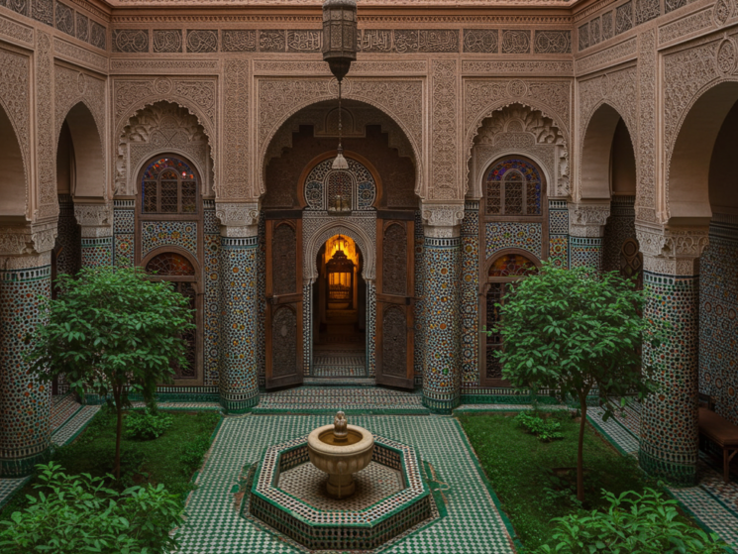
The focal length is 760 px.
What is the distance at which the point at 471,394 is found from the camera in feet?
30.5

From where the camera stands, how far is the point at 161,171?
8.95 m

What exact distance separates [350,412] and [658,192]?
4.24 metres

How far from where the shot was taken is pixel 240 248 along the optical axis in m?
8.73

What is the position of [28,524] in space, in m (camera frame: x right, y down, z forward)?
(-1.42, 1.03, 3.10)

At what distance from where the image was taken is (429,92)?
338 inches

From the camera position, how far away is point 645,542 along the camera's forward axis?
3244 millimetres

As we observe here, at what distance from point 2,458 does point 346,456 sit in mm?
3143

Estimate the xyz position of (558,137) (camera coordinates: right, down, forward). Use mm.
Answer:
(2189, -1619, 8872)

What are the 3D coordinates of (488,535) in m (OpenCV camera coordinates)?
(0.91, 1.98, 5.83)

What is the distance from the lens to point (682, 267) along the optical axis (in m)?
6.68

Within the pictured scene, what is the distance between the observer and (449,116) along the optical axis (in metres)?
8.60

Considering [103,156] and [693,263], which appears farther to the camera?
[103,156]

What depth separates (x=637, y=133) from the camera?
702 cm

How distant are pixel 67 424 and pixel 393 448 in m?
3.74

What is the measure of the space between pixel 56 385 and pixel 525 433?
5616 millimetres

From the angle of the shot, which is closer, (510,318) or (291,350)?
(510,318)

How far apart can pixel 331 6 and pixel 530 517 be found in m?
4.13

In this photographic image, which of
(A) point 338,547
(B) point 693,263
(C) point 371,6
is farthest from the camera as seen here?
(C) point 371,6

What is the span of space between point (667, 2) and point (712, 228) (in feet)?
7.76

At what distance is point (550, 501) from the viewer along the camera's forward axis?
20.7 ft

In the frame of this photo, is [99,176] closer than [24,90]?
No

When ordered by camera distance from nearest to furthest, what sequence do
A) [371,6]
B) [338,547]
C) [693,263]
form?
1. [338,547]
2. [693,263]
3. [371,6]
